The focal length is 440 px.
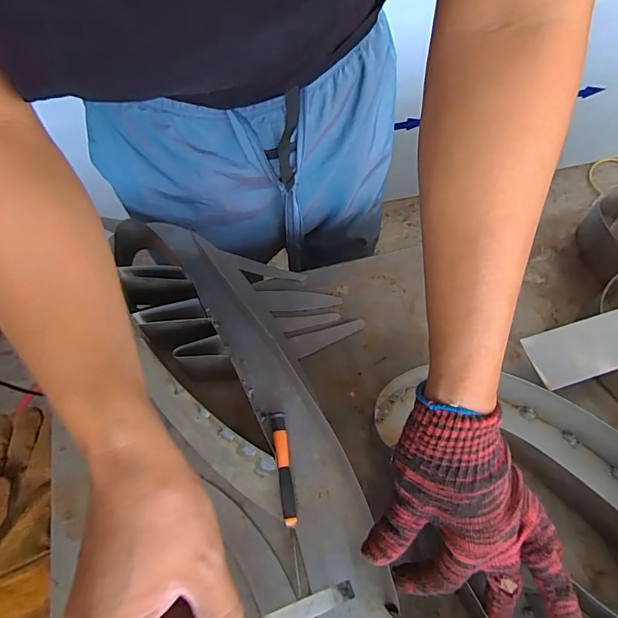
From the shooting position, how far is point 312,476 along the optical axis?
1.286 feet

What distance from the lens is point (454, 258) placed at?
0.932ft

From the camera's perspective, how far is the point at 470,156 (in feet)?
0.885

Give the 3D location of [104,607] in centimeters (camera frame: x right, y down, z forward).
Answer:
(-9.5, 13.9, 20.4)

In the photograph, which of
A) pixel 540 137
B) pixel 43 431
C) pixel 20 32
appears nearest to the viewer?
pixel 20 32

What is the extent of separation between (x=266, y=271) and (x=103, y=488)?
1.053ft

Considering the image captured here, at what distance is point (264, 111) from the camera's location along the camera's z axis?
48.7cm

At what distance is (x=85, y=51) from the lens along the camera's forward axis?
255 mm

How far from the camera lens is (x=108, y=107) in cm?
47.7

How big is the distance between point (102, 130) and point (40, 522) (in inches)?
17.67

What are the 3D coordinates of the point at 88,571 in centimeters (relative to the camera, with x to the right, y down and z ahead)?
(-10.7, 12.8, 21.4)

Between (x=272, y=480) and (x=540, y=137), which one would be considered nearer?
(x=540, y=137)

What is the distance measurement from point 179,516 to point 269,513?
6.68 inches

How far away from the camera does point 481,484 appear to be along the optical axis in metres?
0.278

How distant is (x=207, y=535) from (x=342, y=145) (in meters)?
0.451

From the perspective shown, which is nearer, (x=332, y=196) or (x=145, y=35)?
(x=145, y=35)

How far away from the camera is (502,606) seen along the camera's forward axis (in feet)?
0.991

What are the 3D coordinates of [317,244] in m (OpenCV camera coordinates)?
(0.013, -0.091, 0.635)

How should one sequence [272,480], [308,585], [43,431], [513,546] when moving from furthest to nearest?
[43,431], [272,480], [308,585], [513,546]

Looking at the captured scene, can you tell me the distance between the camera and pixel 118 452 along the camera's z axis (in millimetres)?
231

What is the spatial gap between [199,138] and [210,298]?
17.4 centimetres

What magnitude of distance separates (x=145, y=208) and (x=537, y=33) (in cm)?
44.6

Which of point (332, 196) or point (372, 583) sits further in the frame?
point (332, 196)
